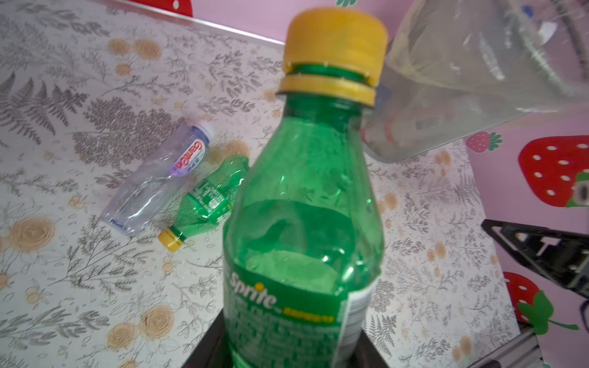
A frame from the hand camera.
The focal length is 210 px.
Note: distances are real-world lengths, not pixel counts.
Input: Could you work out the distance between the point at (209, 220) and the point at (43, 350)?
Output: ~22.7 cm
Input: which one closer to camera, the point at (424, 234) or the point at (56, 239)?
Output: the point at (56, 239)
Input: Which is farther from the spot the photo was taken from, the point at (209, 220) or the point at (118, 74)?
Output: the point at (118, 74)
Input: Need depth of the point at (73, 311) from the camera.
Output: ~25.3 cm
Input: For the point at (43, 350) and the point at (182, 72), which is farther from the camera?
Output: the point at (182, 72)
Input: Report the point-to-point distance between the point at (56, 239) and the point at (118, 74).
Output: ~24.4 cm
